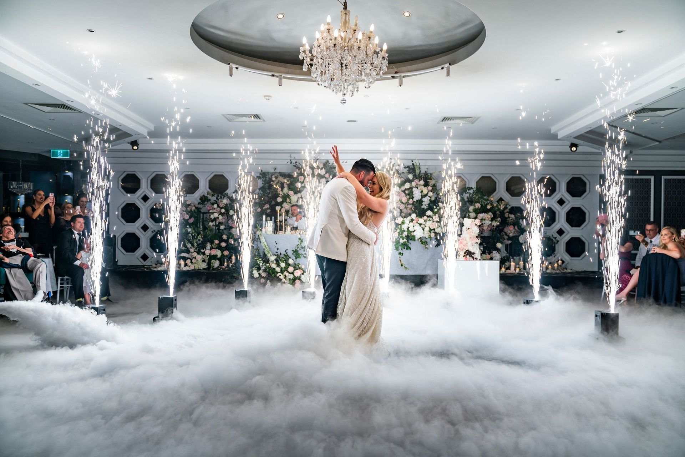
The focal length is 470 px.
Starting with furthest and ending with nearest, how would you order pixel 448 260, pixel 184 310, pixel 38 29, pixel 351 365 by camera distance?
pixel 448 260
pixel 184 310
pixel 38 29
pixel 351 365

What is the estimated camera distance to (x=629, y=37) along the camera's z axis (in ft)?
12.9

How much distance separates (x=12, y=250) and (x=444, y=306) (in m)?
5.22

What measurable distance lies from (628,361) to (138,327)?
4.15 metres

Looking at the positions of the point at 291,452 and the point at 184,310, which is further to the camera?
the point at 184,310

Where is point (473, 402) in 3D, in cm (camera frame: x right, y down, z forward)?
(74, 99, 265)

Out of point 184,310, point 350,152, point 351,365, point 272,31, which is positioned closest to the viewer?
point 351,365

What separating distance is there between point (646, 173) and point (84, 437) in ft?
34.3

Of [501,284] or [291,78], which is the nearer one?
[291,78]

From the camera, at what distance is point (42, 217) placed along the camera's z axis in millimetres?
7328

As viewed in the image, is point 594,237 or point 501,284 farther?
point 594,237

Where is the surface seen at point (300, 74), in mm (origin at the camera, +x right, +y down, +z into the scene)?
(-471, -1732, 5266)

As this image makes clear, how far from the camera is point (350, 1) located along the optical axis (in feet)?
13.1

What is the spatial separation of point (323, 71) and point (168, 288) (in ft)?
16.4

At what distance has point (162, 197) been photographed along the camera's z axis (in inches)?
383

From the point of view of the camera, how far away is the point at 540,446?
2.19 metres

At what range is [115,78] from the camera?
5145 millimetres

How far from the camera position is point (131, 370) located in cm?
296

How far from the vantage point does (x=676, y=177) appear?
938 centimetres

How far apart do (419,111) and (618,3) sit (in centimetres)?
344

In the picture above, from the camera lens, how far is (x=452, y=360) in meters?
3.45

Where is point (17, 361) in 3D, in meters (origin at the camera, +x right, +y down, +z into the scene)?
(-2.21, 0.91, 3.20)

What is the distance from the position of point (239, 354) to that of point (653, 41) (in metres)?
4.25
